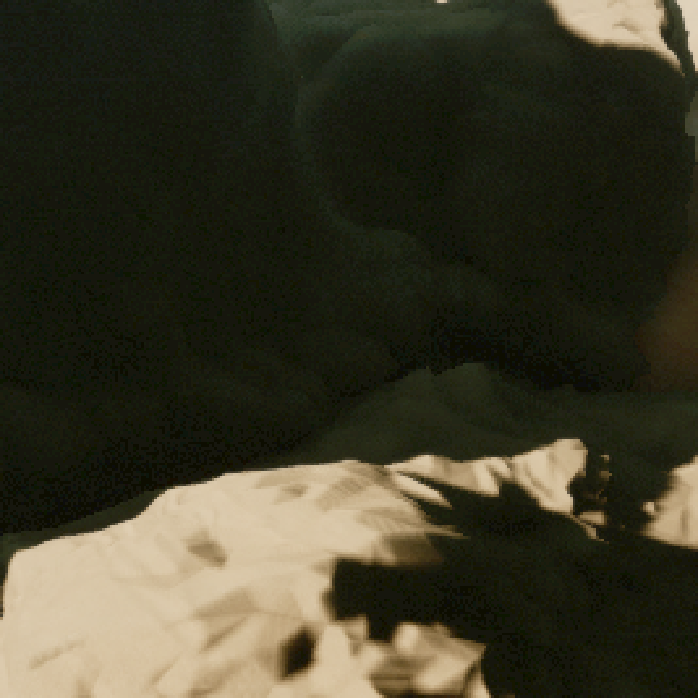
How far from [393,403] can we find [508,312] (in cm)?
909

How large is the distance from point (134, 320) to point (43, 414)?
10.1 feet

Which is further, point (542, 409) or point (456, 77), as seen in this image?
point (456, 77)

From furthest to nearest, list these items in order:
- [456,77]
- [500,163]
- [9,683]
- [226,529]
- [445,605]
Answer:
[456,77]
[500,163]
[226,529]
[445,605]
[9,683]

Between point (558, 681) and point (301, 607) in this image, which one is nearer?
point (301, 607)

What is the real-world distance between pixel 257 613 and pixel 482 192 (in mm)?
22048

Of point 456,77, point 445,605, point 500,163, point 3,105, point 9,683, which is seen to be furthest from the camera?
point 456,77

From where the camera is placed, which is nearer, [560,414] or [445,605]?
[445,605]

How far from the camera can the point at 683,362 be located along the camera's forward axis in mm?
26725

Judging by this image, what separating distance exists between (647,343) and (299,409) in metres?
13.1

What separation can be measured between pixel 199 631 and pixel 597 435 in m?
13.2

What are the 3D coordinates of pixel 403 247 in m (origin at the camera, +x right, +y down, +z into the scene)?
(1.94, -3.36, 28.03)

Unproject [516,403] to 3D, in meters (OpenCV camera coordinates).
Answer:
(4.41, 1.46, 21.40)

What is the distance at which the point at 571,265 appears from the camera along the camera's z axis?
2856 cm

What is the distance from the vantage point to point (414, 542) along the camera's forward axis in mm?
10797

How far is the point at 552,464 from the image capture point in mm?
16756

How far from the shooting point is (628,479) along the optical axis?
18.1 m

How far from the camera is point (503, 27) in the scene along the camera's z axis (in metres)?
31.6

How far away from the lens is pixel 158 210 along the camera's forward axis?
1992 centimetres

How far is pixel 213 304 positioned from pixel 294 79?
7.79 metres

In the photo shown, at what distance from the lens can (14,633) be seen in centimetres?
971

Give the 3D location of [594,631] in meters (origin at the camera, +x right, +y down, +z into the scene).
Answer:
(3.95, 4.52, 12.94)

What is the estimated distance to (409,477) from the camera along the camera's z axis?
1482cm
